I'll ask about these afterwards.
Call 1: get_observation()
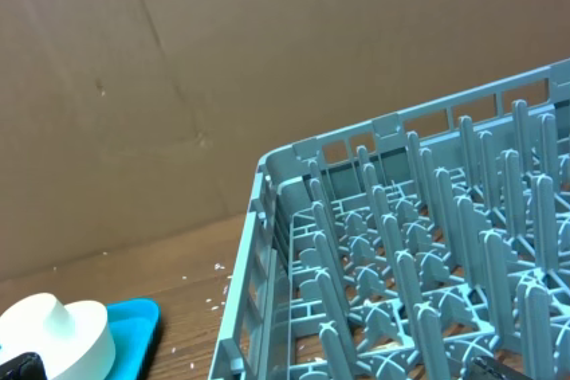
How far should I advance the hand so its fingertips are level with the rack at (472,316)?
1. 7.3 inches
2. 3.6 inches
1. 7.3 inches
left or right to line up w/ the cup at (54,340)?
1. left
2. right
1. left
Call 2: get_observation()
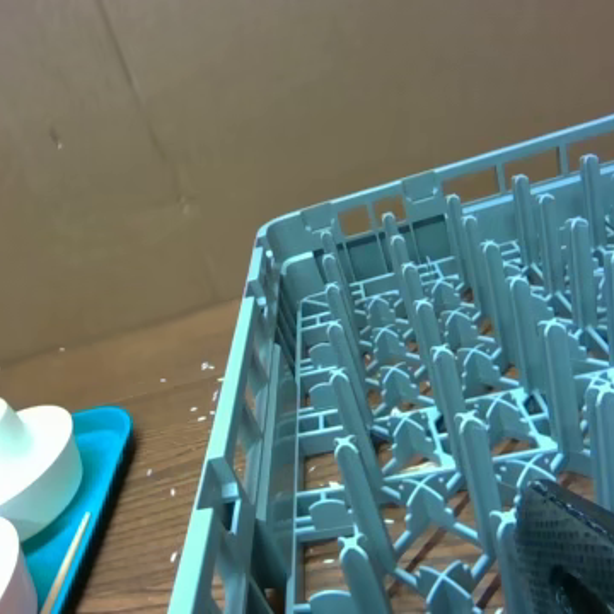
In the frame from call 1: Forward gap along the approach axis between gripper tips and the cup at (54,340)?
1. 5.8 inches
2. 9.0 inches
2. 9.0 inches
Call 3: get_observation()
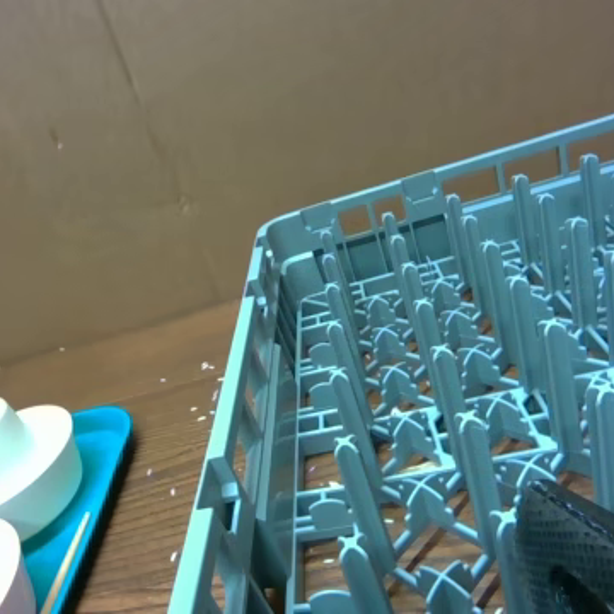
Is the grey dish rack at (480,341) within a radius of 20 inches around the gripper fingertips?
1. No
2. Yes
2. Yes
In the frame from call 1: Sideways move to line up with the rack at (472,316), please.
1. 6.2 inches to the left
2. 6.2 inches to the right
2. 6.2 inches to the right
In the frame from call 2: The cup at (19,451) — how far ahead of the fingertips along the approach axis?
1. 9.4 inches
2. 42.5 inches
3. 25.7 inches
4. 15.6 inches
1. 9.4 inches
